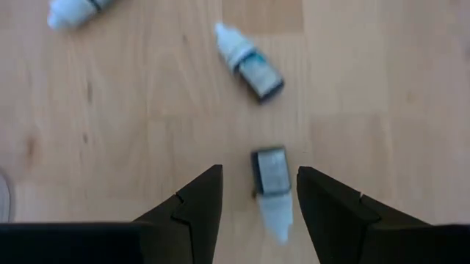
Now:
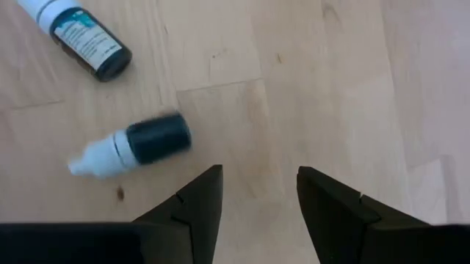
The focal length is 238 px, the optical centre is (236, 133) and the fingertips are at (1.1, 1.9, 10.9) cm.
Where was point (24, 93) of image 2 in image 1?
[203, 106]
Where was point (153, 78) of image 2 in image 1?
[294, 105]
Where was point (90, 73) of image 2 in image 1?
[254, 98]
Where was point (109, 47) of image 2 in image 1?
[272, 81]
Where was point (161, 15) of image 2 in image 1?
[308, 55]
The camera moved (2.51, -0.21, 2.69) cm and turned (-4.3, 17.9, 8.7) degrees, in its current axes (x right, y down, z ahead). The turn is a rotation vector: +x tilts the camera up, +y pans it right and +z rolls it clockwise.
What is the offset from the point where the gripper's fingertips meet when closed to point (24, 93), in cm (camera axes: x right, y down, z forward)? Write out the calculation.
In image 1: (203, 106)
Lens distortion: small
Without the rotation = (203, 106) rotated by (4.3, -17.9, -8.7) degrees = (115, 96)
Shift in x = 115 - 24 = 91 px
Pixels from centre = 115 - 236 = -121 px
Depth = (focal length * move right - pixels from centre * move ahead) / shift = (238 * 2.51 - (-121) * 2.69) / 91 = (597.38 - (-325.49)) / 91 = 922.87 / 91 = 10.1 cm
Right of the camera = (x - centre x) * depth / focal length = (24 - 236) * 10.1 / 238 = -9.0 cm
Down from the camera = (y - centre y) * depth / focal length = (93 - 133) * 10.1 / 238 = -1.7 cm
From the fingertips = (right, down, depth) - fingertips = (-9.0, -1.7, 10.1) - (1.1, 1.9, 10.9) = (-10.1, -3.6, -0.8) cm
Between the fingers? no
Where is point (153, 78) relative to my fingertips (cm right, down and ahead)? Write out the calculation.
In image 1: (294, 105)
Lens distortion: small
Without the rotation = (294, 105) rotated by (4.3, -17.9, -8.7) degrees = (213, 85)
Shift in x = 213 - 153 = 60 px
Pixels from centre = 213 - 236 = -23 px
Depth = (focal length * move right - pixels from centre * move ahead) / shift = (238 * 2.51 - (-23) * 2.69) / 60 = (597.38 - (-61.87)) / 60 = 659.25 / 60 = 11.0 cm
Right of the camera = (x - centre x) * depth / focal length = (153 - 236) * 11.0 / 238 = -3.8 cm
Down from the camera = (y - centre y) * depth / focal length = (78 - 133) * 11.0 / 238 = -2.5 cm
From the fingertips = (right, down, depth) - fingertips = (-3.8, -2.5, 11.0) - (1.1, 1.9, 10.9) = (-4.9, -4.4, 0.1) cm
Between the fingers? no
